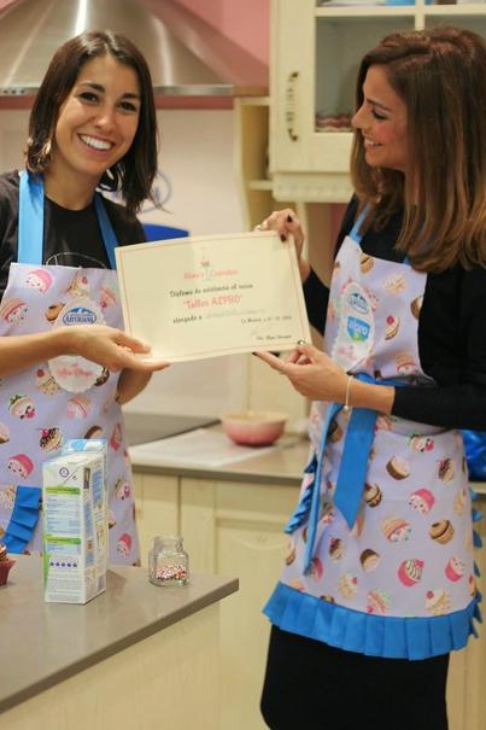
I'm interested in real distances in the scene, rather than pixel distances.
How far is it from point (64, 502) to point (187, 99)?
215cm

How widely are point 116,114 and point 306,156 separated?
37.2 inches

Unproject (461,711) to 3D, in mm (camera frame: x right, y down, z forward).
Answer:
(456, 723, 2943)

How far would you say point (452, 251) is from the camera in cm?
222

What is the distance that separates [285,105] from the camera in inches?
126

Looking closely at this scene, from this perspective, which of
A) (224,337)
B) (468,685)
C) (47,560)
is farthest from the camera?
(468,685)

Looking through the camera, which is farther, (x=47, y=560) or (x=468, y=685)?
(x=468, y=685)

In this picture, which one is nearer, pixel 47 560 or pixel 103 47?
pixel 47 560

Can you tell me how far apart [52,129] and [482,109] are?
2.29 ft

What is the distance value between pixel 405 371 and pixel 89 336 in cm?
53

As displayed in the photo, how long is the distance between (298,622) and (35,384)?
594 mm

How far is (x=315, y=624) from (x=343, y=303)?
54cm

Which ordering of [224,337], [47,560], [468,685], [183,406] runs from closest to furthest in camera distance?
[47,560]
[224,337]
[468,685]
[183,406]

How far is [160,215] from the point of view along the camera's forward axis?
3.74 meters

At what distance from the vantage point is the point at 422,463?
7.67 ft

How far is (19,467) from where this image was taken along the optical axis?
227cm

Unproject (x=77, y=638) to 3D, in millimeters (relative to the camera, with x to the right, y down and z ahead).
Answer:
(-187, 310, 1597)

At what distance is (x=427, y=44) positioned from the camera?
2.25 m

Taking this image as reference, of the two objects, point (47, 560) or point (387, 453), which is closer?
point (47, 560)

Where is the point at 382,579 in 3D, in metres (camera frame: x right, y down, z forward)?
(0.23, 0.36, 2.34)

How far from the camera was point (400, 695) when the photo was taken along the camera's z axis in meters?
2.35

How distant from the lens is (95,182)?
93.4 inches

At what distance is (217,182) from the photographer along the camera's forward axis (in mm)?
3659
